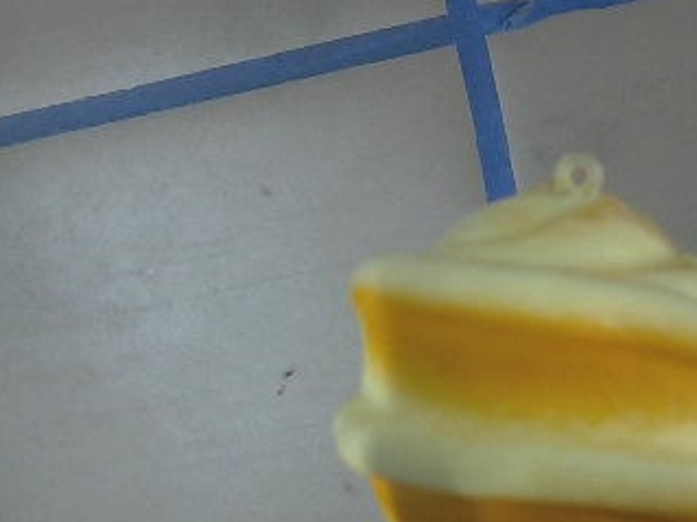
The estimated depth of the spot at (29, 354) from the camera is 40 centimetres.
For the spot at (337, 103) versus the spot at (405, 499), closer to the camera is the spot at (405, 499).
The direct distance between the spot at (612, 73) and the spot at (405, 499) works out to 24 centimetres.
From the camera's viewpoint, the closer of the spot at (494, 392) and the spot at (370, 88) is the spot at (494, 392).
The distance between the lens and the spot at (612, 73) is 32 centimetres.
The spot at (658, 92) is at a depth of 32 centimetres.
